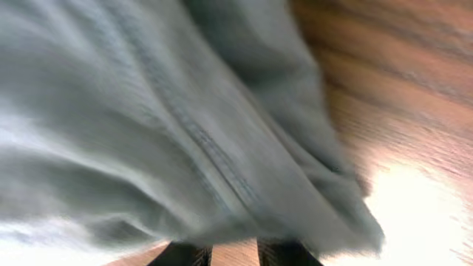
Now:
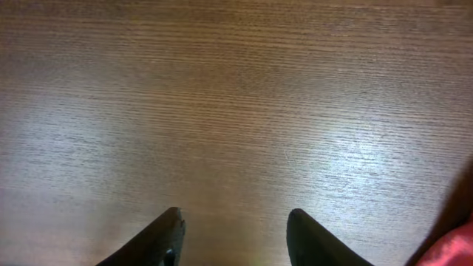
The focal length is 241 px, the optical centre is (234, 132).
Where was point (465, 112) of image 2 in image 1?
out of view
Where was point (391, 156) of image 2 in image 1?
out of view
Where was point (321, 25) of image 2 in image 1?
out of view
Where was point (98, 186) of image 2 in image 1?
out of view
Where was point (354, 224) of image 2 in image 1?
out of view
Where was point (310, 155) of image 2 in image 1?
out of view
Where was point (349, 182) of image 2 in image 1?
out of view
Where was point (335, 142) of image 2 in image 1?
out of view
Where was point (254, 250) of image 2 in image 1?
out of view
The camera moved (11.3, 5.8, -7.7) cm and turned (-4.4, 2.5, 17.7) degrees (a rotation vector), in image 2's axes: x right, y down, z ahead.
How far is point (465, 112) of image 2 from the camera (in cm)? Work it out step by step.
Match in image 1: out of view, so can't triangulate
Estimated depth: about 16.0 cm
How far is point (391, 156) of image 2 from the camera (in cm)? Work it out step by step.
Match in image 1: out of view, so can't triangulate
Estimated depth: about 18.0 cm
